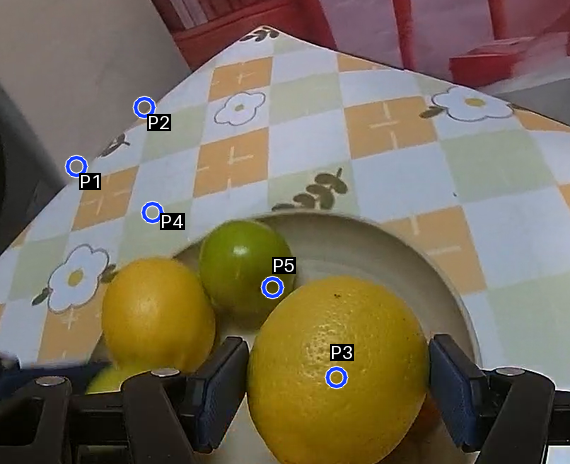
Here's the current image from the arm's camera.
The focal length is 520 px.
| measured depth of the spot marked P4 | 0.365 meters |
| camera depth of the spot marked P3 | 0.125 meters |
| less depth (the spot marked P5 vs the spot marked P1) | The spot marked P5 |
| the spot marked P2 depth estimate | 1.164 meters |
